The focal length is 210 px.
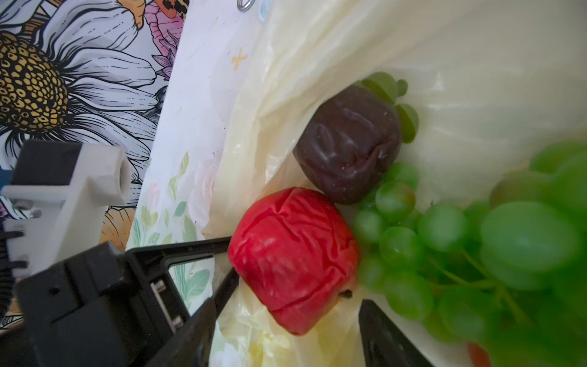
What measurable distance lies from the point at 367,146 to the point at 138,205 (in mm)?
355

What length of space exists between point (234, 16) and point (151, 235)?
0.286 metres

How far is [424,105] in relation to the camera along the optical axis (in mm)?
123

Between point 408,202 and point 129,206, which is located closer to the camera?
point 408,202

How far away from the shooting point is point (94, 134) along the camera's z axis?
318mm

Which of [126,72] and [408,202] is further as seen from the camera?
[126,72]

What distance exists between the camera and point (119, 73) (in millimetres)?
321

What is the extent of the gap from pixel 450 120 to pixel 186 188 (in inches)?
10.25

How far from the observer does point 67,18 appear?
0.268 meters

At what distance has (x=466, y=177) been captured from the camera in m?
0.109

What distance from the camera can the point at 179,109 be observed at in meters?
0.287

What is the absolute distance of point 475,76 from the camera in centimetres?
11.1

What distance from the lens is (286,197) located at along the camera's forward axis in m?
0.110

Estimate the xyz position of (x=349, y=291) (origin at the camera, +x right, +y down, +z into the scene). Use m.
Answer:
(0.034, 0.050, 0.114)

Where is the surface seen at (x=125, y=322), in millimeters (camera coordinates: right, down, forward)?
(-71, 52, 90)

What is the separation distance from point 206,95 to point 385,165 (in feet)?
0.780

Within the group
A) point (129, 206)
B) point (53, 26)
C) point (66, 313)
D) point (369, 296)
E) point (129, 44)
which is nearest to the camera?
point (66, 313)
